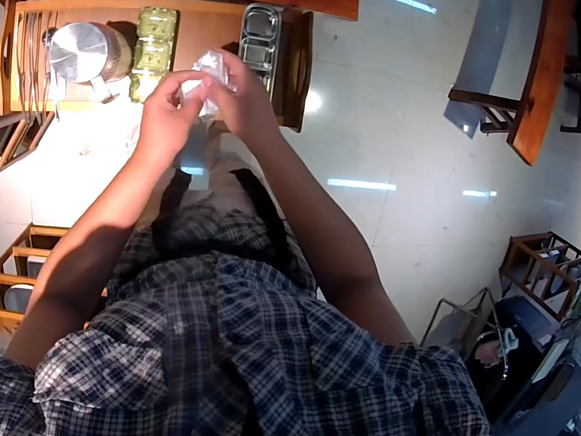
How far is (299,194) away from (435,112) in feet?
5.070

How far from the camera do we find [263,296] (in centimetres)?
28.5

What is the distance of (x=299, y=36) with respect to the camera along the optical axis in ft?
2.266

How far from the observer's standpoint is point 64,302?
33.9 centimetres

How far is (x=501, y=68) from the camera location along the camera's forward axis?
1651 millimetres

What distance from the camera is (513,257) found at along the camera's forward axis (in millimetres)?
2431

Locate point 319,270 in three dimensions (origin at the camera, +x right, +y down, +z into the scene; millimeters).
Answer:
(37, 64, 437)

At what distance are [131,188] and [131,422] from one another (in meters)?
0.278

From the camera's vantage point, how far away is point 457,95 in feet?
5.525

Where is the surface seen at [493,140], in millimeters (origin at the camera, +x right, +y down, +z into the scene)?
(1338, -433, 1989)

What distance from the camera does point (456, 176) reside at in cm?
192.5

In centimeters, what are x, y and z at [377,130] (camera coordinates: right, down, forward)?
(42.0, -39.3, 161.0)

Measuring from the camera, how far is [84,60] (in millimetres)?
406

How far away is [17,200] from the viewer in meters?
1.195

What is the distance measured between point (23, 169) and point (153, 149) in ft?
3.959

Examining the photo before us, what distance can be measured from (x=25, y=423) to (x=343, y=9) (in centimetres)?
106.8

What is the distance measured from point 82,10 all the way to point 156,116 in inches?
16.80
